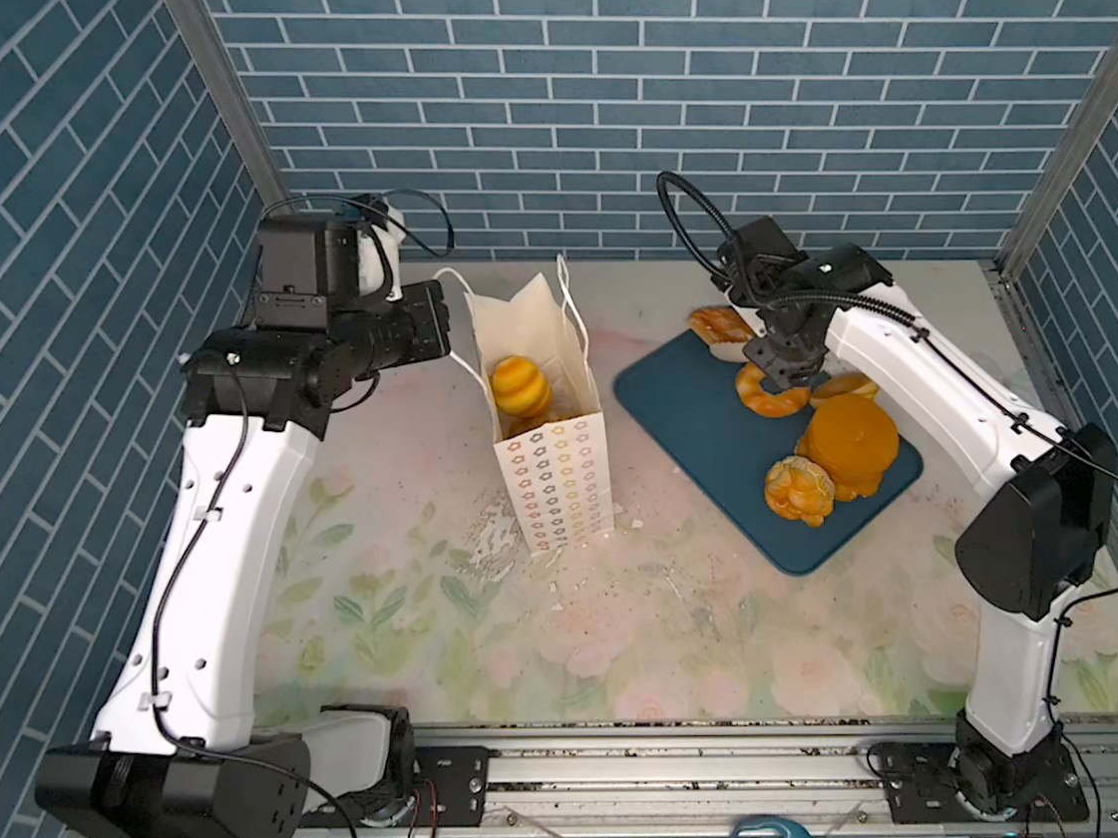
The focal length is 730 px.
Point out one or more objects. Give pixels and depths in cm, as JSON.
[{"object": "long oval yellow bread", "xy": [522, 394], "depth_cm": 89.9}, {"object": "white paper bag", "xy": [549, 427], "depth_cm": 72.6}, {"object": "knotted yellow bread roll", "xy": [799, 488], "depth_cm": 89.3}, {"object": "large round orange cake", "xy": [855, 438], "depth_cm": 92.3}]
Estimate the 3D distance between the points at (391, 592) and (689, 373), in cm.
49.7
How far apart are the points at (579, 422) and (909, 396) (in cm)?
31.4
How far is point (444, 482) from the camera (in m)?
0.987
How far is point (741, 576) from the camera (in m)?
0.902
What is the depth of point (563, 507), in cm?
82.7
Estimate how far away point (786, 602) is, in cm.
88.1
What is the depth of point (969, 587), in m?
0.563
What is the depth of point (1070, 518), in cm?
53.3
